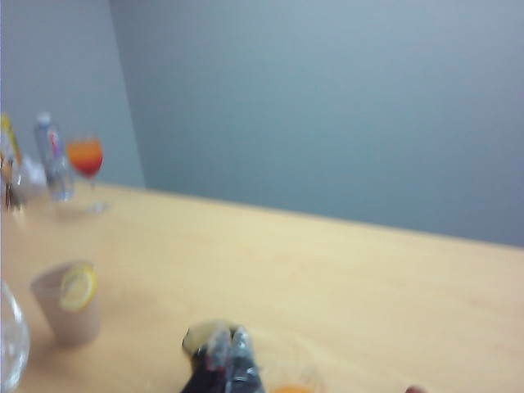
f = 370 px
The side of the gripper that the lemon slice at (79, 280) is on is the left.
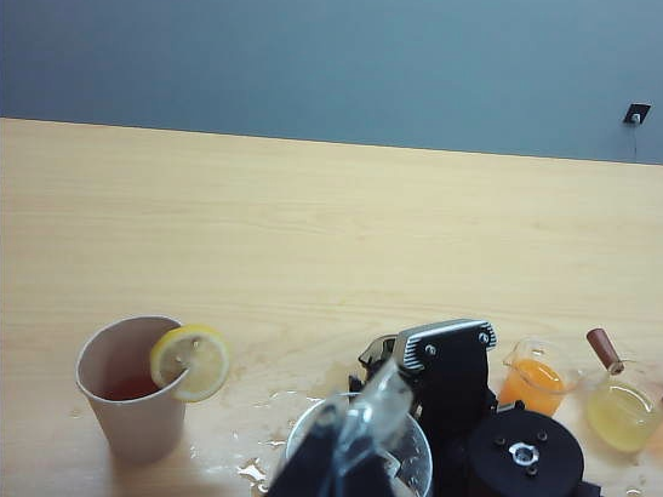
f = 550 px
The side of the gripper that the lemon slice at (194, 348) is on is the left.
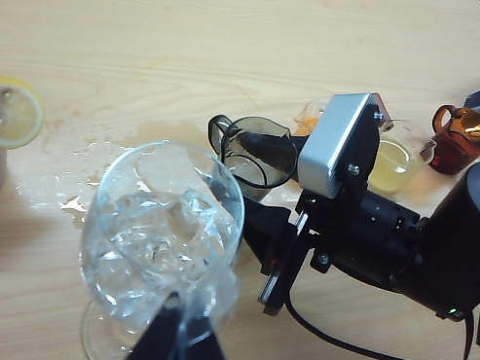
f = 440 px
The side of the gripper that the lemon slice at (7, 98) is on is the left.
